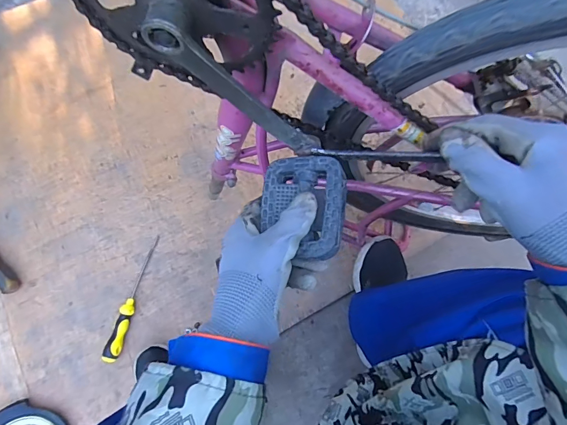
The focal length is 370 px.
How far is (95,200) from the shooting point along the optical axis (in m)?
0.791

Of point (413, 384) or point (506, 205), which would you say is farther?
point (413, 384)

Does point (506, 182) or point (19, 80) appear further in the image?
point (19, 80)

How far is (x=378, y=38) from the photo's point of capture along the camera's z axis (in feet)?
1.152

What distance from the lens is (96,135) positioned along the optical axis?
83.7cm

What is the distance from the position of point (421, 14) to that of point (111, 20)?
3.127 feet

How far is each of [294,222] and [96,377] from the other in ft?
1.975

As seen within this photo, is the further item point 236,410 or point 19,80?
point 19,80

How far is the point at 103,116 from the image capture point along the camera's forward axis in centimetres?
85.0

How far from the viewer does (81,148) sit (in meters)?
0.827

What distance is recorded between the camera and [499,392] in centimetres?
31.9

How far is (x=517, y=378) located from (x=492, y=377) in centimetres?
1.9

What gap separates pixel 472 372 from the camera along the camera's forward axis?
1.111 feet

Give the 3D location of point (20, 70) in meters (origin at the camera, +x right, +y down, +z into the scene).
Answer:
(-0.616, -0.333, 0.865)

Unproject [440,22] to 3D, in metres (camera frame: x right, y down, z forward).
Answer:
(0.126, -0.152, 0.296)

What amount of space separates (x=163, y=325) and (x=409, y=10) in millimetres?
992

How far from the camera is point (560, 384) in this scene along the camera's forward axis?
25.9cm

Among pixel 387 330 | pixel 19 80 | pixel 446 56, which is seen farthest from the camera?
pixel 19 80

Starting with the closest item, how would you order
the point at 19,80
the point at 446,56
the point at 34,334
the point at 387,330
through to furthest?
the point at 446,56
the point at 387,330
the point at 34,334
the point at 19,80

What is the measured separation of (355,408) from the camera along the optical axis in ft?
1.618

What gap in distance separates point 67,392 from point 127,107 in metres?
0.605

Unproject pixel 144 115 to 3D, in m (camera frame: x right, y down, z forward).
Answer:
(-0.322, -0.224, 0.855)

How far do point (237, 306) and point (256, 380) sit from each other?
0.184 ft
